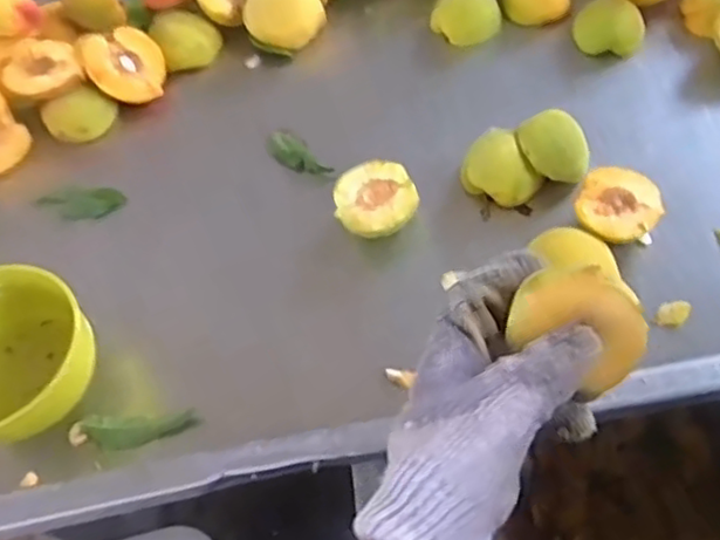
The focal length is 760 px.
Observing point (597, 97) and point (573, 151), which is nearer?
point (573, 151)

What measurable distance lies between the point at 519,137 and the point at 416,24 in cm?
19.0

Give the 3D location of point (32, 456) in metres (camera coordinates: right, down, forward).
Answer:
(-0.209, 0.121, 0.528)

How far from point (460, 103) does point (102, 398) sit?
0.35 metres

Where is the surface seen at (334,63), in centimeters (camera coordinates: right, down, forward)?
(-1.9, -17.8, 66.0)

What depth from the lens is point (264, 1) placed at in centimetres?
64.7

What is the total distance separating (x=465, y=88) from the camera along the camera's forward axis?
626 millimetres

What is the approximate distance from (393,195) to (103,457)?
256mm

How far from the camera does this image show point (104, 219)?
24.28 inches

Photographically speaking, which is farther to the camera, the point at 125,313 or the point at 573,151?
the point at 125,313

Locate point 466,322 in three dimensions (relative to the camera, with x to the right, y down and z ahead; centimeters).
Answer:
(5.1, 2.5, 35.5)

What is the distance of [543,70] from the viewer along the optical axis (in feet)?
2.05

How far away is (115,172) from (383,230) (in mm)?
239

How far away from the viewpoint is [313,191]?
597 mm

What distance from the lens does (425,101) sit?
2.054ft

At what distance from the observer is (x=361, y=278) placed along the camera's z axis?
0.57m

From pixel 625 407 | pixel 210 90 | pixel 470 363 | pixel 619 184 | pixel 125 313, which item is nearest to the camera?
pixel 470 363

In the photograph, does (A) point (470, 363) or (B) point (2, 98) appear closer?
(A) point (470, 363)

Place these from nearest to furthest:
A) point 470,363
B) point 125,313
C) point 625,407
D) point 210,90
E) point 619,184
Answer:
point 470,363 → point 625,407 → point 619,184 → point 125,313 → point 210,90

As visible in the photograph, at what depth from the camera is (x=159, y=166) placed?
63.4 cm

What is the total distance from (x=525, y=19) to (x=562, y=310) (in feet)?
1.27

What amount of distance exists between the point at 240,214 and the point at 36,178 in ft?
0.56

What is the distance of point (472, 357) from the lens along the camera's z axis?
34.5 cm
